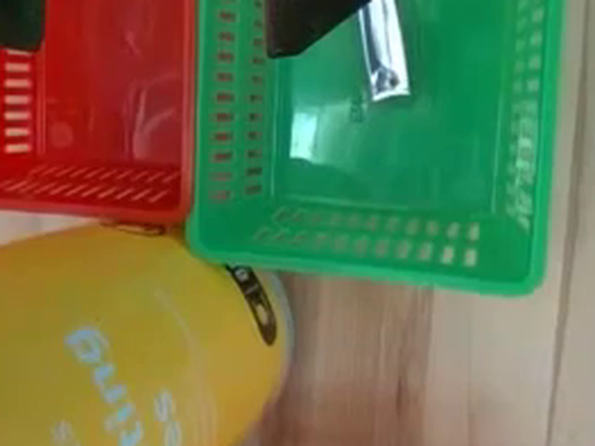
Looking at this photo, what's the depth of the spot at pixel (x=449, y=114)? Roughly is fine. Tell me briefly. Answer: 11 in from the camera.
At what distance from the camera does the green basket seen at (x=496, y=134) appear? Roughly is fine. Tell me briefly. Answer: Close to 11 in.
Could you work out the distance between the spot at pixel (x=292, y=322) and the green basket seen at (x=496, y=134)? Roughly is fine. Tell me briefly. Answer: Close to 4 in.
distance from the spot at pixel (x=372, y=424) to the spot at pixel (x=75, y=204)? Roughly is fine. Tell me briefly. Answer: Straight line: 6 in.
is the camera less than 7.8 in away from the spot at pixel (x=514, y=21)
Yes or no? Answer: No
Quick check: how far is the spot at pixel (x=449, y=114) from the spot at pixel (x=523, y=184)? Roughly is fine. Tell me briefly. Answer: Close to 2 in.
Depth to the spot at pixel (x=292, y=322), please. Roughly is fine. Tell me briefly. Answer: Around 12 in.
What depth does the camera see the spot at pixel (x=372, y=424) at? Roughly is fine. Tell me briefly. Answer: It's about 12 in away.
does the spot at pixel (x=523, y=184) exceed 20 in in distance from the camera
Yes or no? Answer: No
